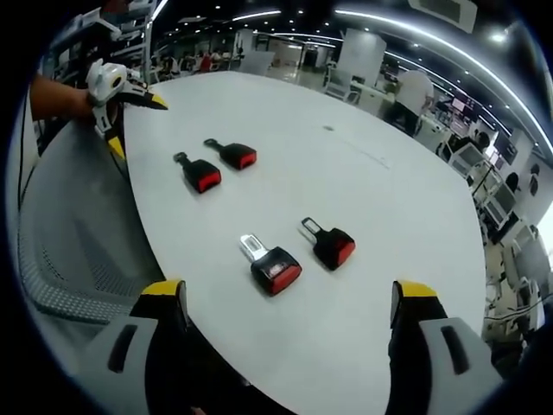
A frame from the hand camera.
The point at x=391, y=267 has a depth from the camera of 28 cm.
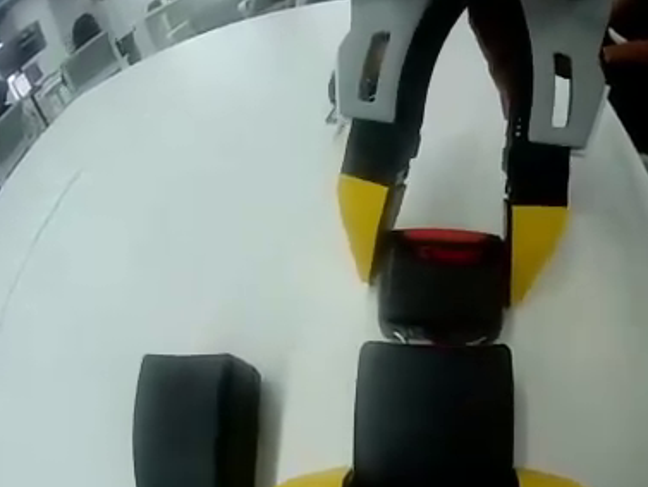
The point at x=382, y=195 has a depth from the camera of 14 cm.
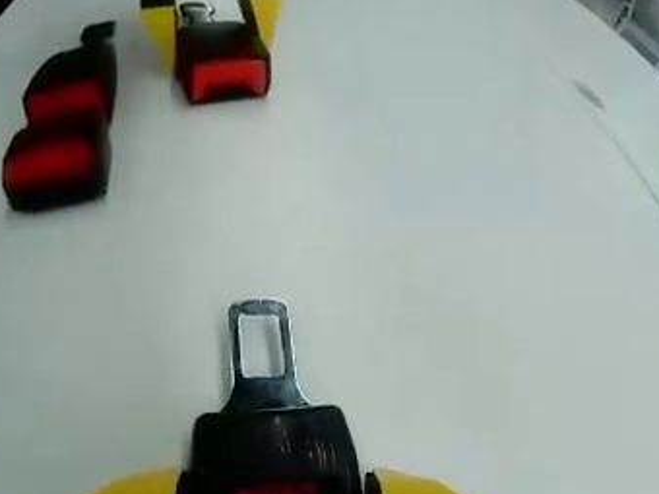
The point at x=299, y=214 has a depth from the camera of 20 cm.
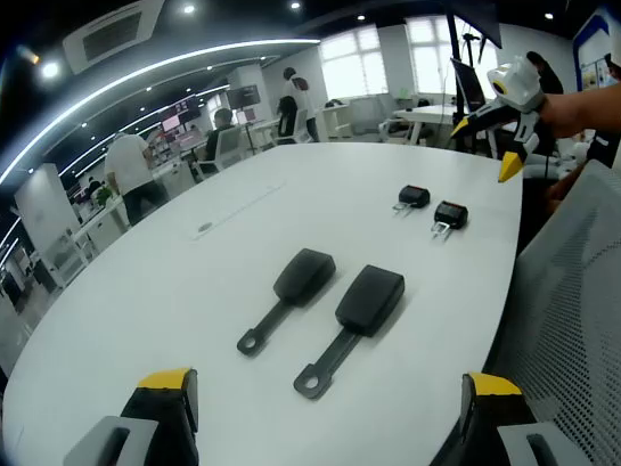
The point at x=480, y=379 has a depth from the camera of 7 cm.
